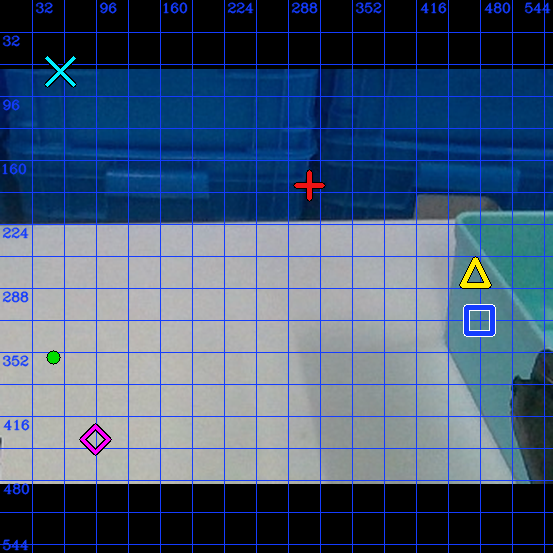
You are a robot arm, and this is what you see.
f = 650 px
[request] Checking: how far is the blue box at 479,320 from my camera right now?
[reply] 43.1 cm.
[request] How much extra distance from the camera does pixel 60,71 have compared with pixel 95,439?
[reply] 16.9 cm.
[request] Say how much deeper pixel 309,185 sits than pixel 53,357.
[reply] 28.1 cm.
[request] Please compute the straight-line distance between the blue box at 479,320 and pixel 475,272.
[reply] 3.1 cm.
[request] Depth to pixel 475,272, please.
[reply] 43.0 cm.
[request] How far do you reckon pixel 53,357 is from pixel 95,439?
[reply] 8.6 cm.
